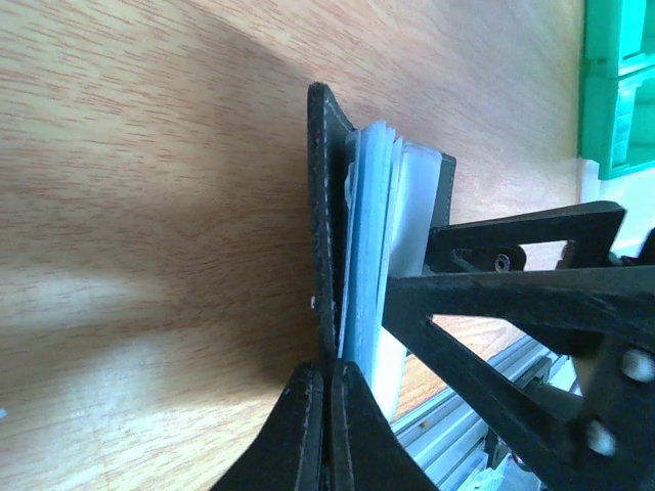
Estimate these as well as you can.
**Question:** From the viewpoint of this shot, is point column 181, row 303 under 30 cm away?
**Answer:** Yes

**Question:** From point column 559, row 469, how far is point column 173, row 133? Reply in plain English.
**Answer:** Straight-line distance, point column 559, row 469 to point column 173, row 133: 12.6 cm.

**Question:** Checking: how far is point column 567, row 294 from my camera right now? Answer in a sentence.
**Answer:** Along the camera's viewing axis, point column 567, row 294 is 9.1 cm out.

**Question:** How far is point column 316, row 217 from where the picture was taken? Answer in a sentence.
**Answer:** Looking through the camera, point column 316, row 217 is about 8.5 cm away.

